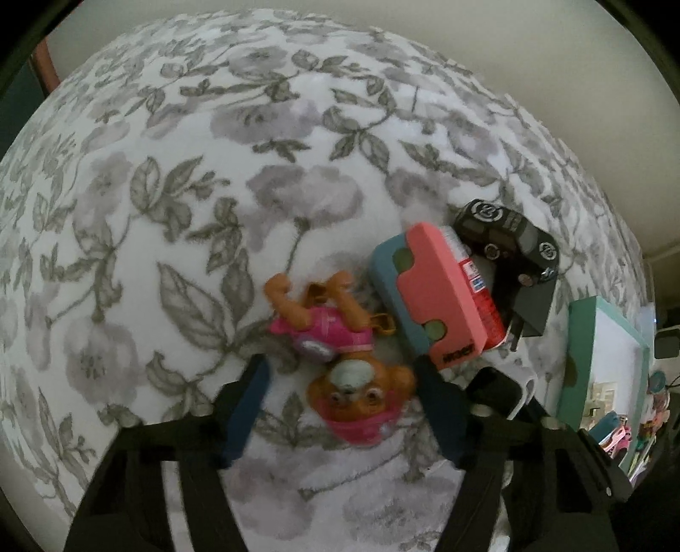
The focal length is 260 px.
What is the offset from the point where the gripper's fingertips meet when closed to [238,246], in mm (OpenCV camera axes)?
(-54, -59, 1)

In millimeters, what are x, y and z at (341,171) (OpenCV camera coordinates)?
(2, -76, 153)

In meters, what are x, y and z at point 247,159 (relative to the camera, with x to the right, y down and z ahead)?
(-0.058, -0.084, 0.143)

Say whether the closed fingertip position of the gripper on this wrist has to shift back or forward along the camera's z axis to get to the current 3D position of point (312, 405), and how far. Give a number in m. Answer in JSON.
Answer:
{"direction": "back", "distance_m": 0.025}

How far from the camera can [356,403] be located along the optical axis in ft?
0.306

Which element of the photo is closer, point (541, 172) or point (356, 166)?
point (356, 166)

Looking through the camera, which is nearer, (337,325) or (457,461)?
(457,461)

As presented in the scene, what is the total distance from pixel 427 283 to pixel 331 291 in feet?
0.149

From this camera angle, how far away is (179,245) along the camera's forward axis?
0.126 meters

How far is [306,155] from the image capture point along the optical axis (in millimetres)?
151

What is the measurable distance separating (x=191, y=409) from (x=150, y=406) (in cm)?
2.7

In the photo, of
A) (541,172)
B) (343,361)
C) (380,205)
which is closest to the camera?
(343,361)

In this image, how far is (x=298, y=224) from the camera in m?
0.140

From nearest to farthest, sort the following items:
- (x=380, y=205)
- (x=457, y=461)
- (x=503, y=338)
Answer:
(x=457, y=461) < (x=503, y=338) < (x=380, y=205)

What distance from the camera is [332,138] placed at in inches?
6.18

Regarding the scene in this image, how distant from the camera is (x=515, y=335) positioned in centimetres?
14.6

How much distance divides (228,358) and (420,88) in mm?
276

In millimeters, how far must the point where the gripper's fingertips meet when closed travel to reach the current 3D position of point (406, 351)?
37

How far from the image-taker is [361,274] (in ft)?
0.460

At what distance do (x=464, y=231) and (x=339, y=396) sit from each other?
11.7 cm

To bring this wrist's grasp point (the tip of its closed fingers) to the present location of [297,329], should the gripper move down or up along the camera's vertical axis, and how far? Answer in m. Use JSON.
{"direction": "up", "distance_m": 0.019}

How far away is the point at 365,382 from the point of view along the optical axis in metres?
0.096

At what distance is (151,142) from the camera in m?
0.134

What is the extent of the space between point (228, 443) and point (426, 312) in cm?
10.0

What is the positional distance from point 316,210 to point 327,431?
12.0 centimetres

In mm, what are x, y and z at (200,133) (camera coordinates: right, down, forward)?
(-97, -111, 140)

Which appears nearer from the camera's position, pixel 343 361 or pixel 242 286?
pixel 343 361
